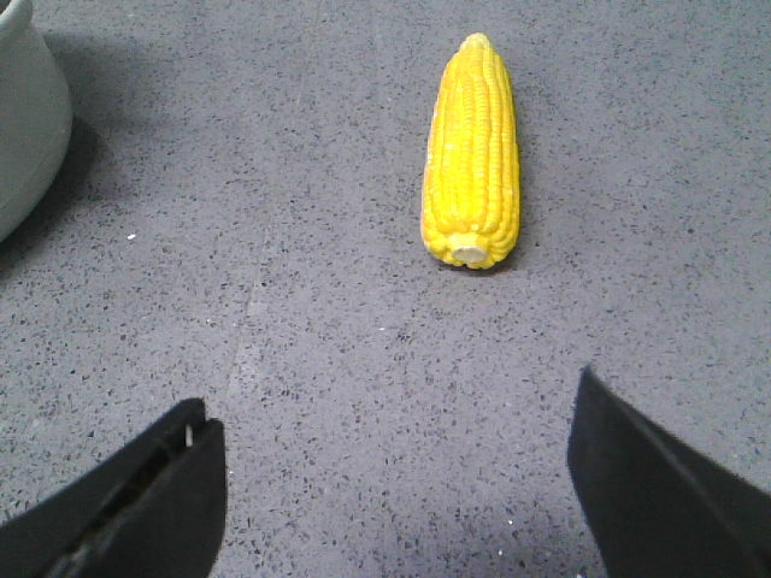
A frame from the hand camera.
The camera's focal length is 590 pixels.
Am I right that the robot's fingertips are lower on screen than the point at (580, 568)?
Nope.
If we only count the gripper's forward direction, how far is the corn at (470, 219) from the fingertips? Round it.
0.18 metres.
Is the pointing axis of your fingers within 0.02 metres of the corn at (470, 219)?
Nope.
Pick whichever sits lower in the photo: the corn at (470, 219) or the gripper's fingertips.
The gripper's fingertips.
